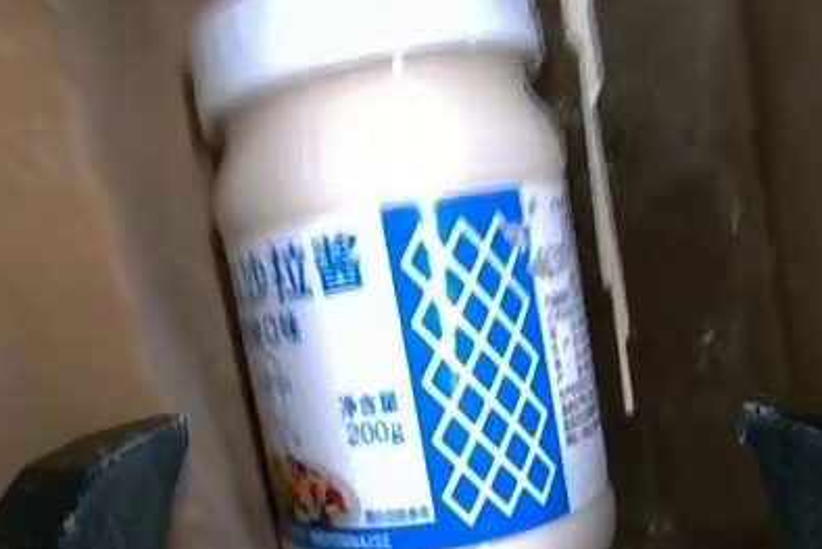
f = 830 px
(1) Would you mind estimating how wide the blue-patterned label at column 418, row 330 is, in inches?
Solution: 1.9in
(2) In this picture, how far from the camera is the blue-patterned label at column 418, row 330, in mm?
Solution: 107mm
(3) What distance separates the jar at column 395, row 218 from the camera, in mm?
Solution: 105mm
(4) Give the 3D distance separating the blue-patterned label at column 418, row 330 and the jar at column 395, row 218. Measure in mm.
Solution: 15mm
